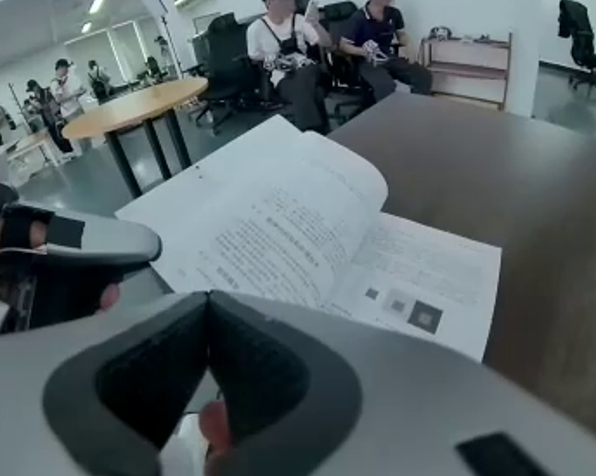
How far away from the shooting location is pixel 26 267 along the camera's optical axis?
0.106 m

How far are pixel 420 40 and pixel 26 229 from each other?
2.807m

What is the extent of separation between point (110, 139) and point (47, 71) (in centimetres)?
412.2

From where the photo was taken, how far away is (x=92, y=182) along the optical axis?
2114mm

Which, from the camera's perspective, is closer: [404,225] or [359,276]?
[359,276]

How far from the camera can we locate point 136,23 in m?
3.225

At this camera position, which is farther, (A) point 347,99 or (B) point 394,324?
(A) point 347,99

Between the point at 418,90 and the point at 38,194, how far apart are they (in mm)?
4000

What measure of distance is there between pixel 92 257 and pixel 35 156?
4970mm

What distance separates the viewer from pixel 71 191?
202.4 centimetres

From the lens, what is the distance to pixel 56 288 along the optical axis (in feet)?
0.404

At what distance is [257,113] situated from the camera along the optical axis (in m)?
2.789

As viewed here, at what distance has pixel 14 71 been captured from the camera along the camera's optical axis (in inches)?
83.09

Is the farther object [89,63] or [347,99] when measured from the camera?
[89,63]

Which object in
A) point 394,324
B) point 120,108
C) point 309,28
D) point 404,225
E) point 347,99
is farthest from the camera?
point 347,99

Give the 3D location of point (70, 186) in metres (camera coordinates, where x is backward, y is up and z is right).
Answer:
(-2.114, 0.445, -2.450)

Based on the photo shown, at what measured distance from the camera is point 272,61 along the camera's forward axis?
5.282 ft

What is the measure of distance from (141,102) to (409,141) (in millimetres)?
1371

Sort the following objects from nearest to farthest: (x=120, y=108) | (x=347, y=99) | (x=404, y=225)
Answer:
(x=404, y=225)
(x=120, y=108)
(x=347, y=99)

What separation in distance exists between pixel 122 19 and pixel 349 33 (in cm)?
456.5

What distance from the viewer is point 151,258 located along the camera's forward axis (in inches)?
6.32

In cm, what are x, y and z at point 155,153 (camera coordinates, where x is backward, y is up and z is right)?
(-174.8, 63.5, -109.3)

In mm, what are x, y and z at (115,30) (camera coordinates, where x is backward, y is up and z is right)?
(-3034, 3845, -3228)
